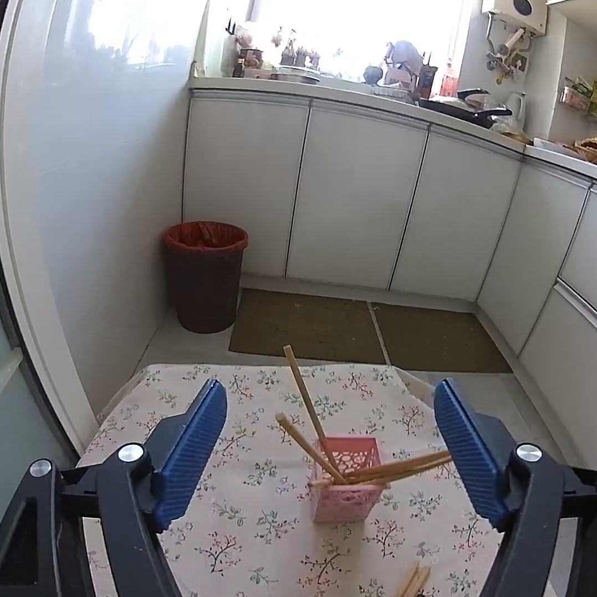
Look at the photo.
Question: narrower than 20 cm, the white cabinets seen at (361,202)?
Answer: No.

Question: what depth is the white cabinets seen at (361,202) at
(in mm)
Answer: The depth is 1141 mm.

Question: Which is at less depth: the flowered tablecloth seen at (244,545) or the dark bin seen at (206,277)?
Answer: It looks like the flowered tablecloth is nearer.

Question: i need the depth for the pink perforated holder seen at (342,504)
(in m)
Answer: The pink perforated holder seen at (342,504) sits about 0.336 m away.

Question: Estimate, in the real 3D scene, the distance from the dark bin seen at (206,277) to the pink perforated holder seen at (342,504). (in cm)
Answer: Best guess: 76.1 cm.

